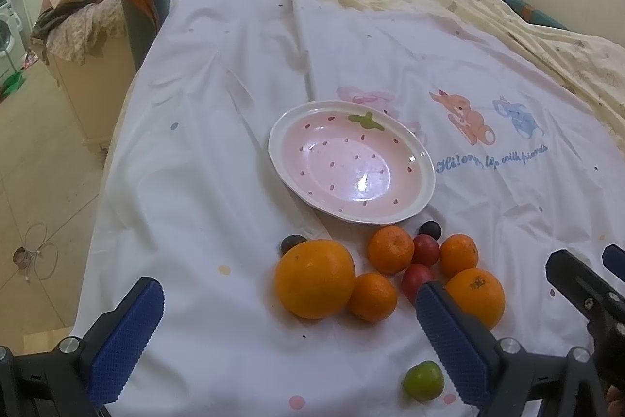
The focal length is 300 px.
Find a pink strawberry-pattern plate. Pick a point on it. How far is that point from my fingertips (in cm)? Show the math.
Where the fingertips would meet: at (288, 274), depth ≈ 13.1 cm
Pink strawberry-pattern plate: at (425, 156), depth ≈ 34.6 cm
Forward = object depth − fingertip depth = 34.6 − 13.1 = 21.5 cm
Right of the fingertips ≈ 17.1 cm
Down from the fingertips ≈ -8.5 cm
Total distance = √(forward² + right² + down²) = √(21.5² + 17.1² + (-8.5)²) = 28.8 cm
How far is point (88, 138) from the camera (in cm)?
84.4
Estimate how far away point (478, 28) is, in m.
0.805
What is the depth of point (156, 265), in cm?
21.9
